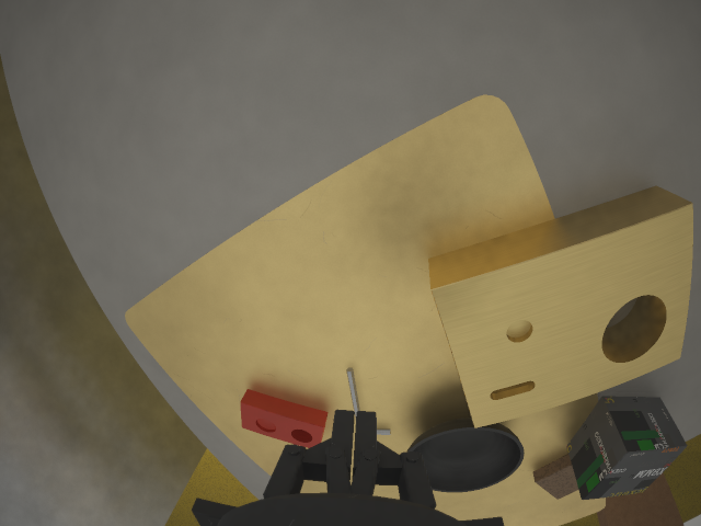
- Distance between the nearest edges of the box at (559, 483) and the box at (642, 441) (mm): 11
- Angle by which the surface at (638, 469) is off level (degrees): 0
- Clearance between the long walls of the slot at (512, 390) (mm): 9
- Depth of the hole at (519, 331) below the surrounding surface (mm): 4
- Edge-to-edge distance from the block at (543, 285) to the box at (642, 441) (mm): 52
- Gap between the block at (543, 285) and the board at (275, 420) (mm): 112
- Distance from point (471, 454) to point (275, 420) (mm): 168
